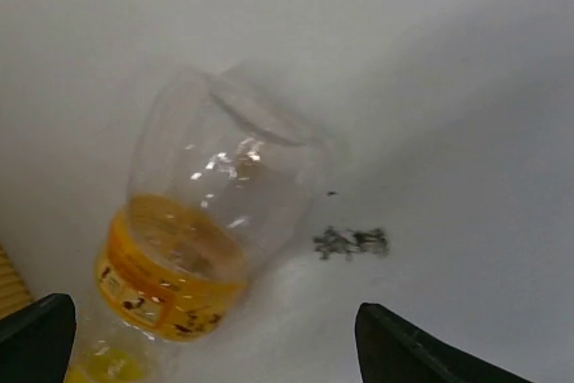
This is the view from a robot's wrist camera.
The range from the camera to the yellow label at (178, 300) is 7.0 inches.
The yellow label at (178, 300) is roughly 2.0 inches across.
